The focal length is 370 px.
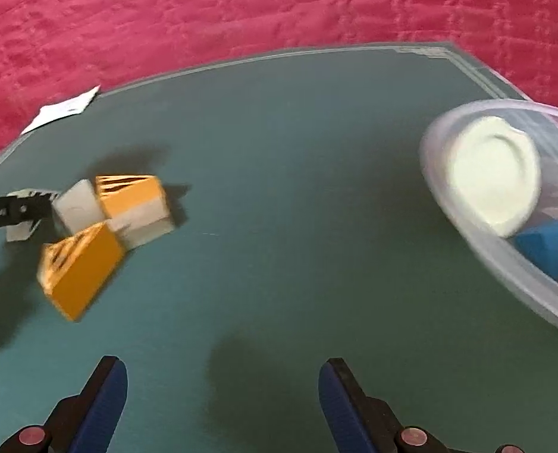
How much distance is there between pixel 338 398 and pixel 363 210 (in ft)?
0.470

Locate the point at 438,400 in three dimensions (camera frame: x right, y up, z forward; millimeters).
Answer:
(66, -66, 124)

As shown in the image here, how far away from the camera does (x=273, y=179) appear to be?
0.261 meters

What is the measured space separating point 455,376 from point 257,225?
0.141 metres

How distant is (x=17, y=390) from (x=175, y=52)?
0.611 metres

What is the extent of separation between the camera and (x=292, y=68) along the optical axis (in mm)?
470

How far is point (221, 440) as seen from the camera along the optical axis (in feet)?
0.408

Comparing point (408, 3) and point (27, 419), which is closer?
point (27, 419)

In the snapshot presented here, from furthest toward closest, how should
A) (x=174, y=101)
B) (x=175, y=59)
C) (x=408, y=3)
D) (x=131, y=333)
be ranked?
1. (x=175, y=59)
2. (x=408, y=3)
3. (x=174, y=101)
4. (x=131, y=333)

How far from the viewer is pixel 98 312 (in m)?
0.186

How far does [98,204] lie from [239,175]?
0.106 metres

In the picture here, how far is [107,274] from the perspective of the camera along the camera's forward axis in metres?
0.205

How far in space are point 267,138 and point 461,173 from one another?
18.2 centimetres

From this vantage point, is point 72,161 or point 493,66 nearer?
point 72,161

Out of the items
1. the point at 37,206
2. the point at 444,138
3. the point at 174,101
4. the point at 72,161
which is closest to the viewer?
the point at 444,138

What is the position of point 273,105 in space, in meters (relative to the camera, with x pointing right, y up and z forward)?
(-0.003, 0.127, 0.373)

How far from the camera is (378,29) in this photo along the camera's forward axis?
0.560 m

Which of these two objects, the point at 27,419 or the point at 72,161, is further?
the point at 72,161

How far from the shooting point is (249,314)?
0.172m

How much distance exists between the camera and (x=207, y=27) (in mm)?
572

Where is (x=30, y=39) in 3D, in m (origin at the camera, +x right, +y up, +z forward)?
(-0.488, 0.412, 0.562)

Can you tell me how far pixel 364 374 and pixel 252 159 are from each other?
19.7 centimetres

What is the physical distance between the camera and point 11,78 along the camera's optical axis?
1.997 feet
